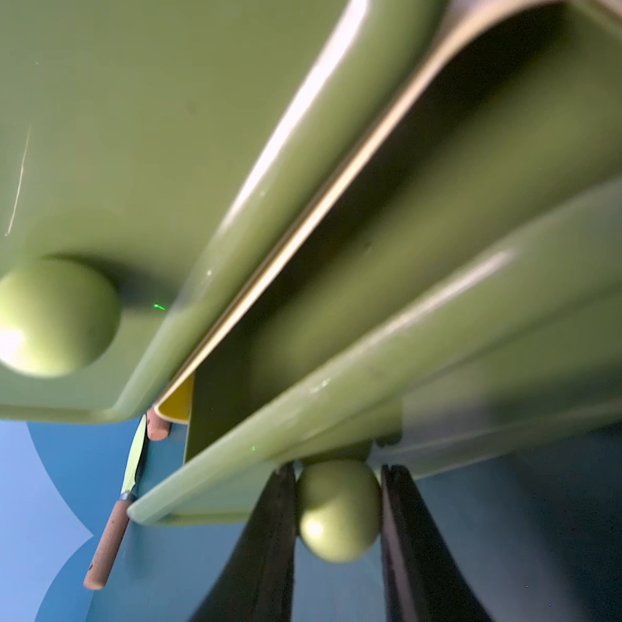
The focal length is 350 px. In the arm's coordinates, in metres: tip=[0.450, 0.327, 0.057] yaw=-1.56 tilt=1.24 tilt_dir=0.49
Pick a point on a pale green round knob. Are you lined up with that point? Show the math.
Pale green round knob: pixel (53, 307)
Going straight down, the gripper lands at: (325, 495)
Gap right in the image ≈ 0.008 m (measured parallel to the ground, though from here the point appears left of the landing spot)
Gap up in the image ≈ 0.027 m
Image right, in the arm's axes = (cos(yaw), sin(yaw)) = (cos(-1.56), sin(-1.56)) = (0.011, -1.000)
Image up, in the arm's axes = (-sin(yaw), cos(yaw)) = (1.000, 0.011)
Move = gap right · image right + gap up · image up = 0.008 · (0.011, -1.000) + 0.027 · (1.000, 0.011) = (0.027, -0.008) m
Goal = tip + move = (0.450, 0.327) + (0.027, -0.008) = (0.477, 0.319) m
Distance to move = √(0.027² + (-0.008)²) = 0.028 m
Lined up (within 0.02 m)? 0.028 ≥ 0.02, so no
